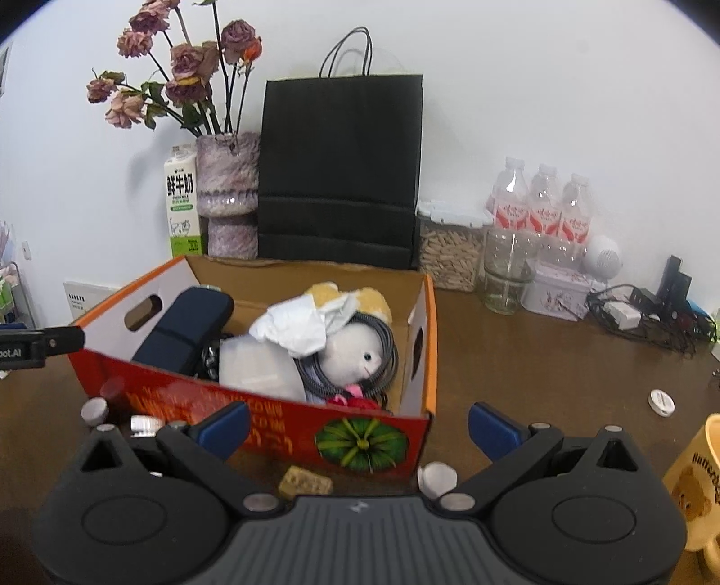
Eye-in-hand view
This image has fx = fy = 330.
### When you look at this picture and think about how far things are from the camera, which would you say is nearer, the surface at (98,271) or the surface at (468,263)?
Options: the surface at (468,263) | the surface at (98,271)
the surface at (468,263)

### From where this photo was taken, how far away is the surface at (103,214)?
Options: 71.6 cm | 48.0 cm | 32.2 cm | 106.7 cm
71.6 cm

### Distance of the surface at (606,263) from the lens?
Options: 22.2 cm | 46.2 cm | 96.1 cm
46.2 cm

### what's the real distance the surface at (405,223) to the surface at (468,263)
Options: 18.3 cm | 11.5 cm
11.5 cm

